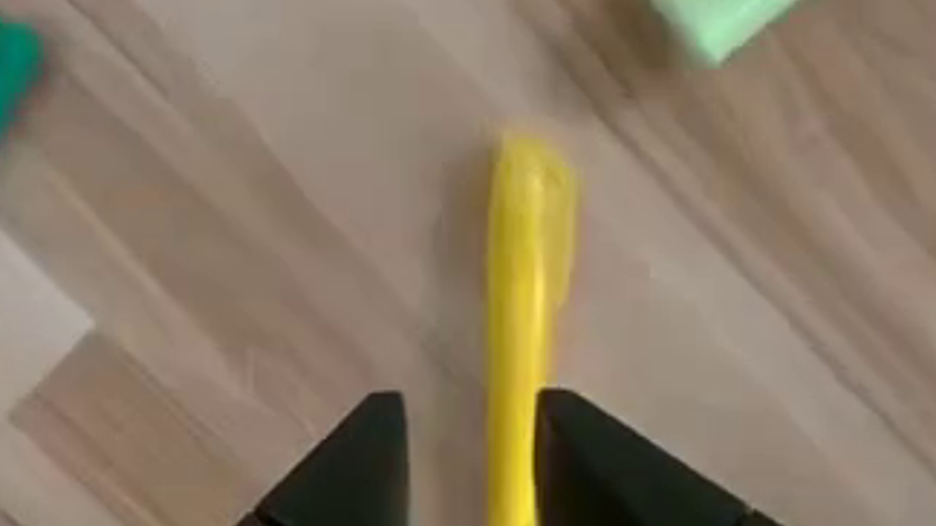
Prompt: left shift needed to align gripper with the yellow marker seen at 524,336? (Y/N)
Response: N

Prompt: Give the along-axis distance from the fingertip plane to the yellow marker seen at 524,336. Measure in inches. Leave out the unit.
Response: 2.4

